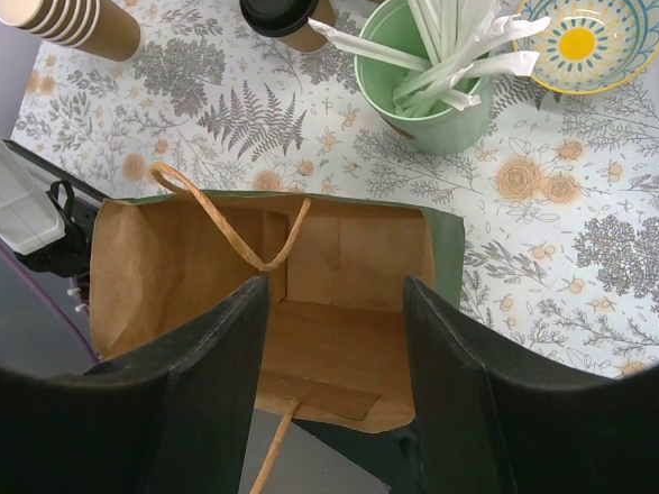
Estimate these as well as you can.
Q: If horizontal pixel positions are counted from the image's left edge, is the cup's value larger or smaller than the gripper's?
A: larger
Q: Moving the cup the least distance sideways to touch a side border, which border, left or right, would it touch?
A: right
Q: Say someone nudges the small patterned bowl located at 605,5 straight away from the middle of the picture. Would it slide right or left?
A: right
